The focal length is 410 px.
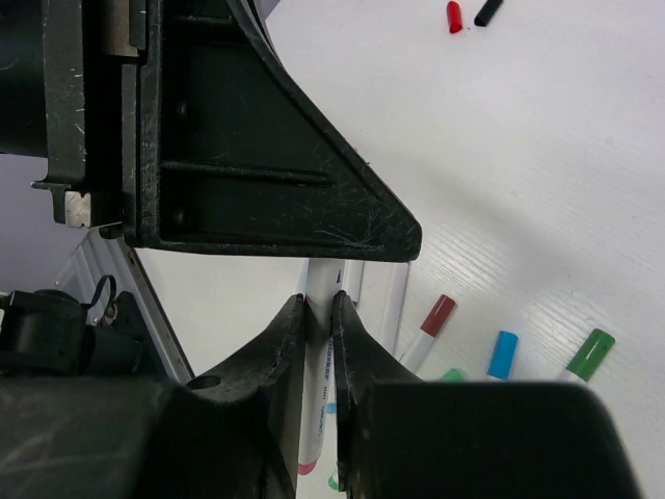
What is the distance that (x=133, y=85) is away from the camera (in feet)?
0.33

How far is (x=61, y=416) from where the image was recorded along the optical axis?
0.03 meters

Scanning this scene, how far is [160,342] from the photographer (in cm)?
44.2

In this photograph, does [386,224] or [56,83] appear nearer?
[56,83]

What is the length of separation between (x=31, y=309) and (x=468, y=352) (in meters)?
0.37

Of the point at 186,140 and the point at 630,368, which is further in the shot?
the point at 630,368

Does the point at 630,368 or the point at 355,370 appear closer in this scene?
the point at 355,370

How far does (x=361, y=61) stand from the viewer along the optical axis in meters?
0.43

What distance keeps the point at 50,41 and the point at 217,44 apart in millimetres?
38

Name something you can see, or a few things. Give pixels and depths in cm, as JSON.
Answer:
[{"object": "white pen barrel", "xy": [323, 278], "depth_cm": 13.7}, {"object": "loose red cap", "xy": [453, 16], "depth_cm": 37.8}]

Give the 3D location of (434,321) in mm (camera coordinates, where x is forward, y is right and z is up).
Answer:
(289, 71, -49)

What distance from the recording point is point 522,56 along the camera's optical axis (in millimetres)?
330

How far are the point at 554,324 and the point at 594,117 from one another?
0.487 feet

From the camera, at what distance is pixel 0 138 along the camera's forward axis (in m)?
0.12

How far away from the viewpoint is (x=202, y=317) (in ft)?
1.41

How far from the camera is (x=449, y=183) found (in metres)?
0.33

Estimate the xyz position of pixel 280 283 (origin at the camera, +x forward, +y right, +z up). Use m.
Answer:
(0.388, -0.051, -0.029)

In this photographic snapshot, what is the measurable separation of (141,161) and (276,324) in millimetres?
55
